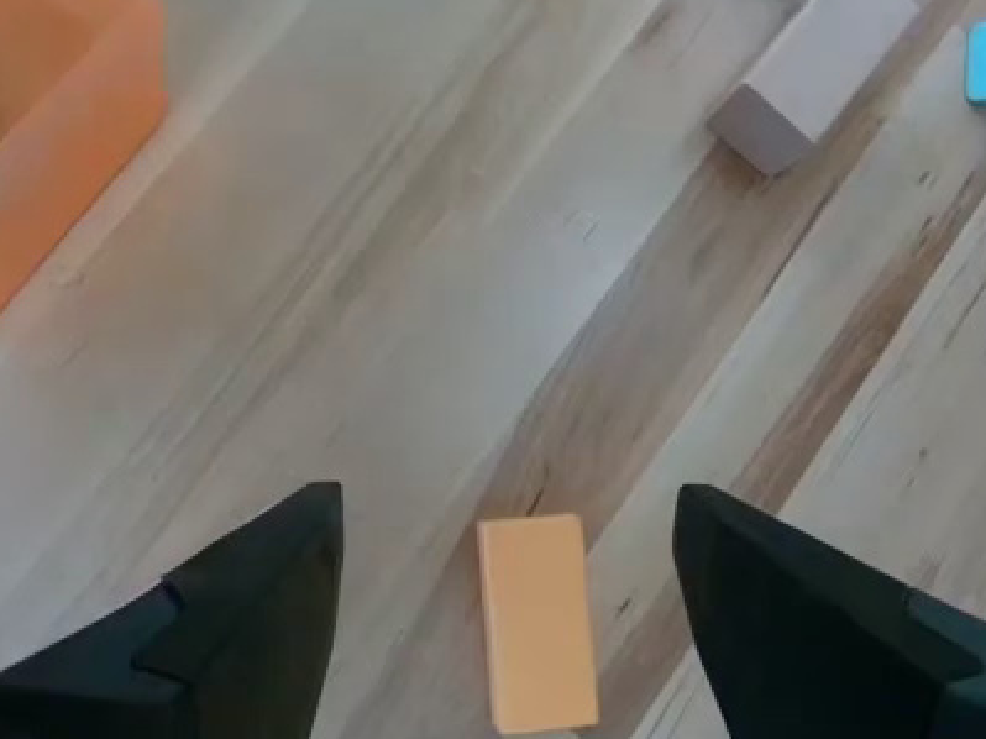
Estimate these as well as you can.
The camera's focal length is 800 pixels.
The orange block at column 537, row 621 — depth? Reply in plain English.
It's roughly 9 inches from the lens.
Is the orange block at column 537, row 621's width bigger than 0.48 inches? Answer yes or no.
yes
